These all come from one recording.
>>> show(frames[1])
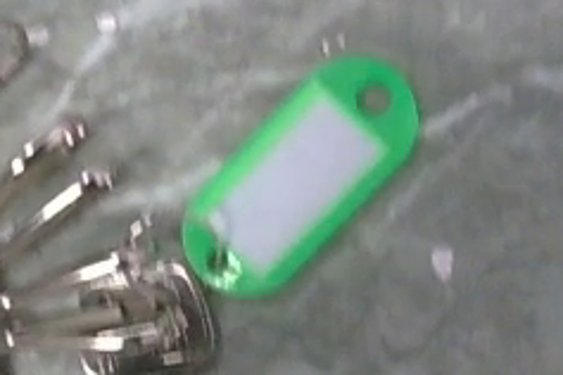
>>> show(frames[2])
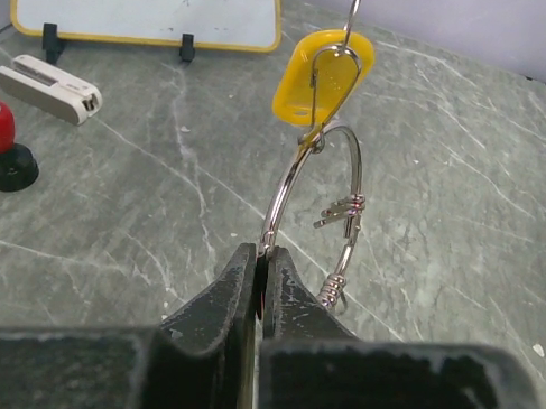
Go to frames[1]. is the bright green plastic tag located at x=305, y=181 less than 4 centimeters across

Yes

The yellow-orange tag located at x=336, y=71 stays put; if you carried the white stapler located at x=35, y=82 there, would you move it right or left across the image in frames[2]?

Right

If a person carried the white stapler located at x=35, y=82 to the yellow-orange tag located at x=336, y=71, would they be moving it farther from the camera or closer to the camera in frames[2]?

Closer

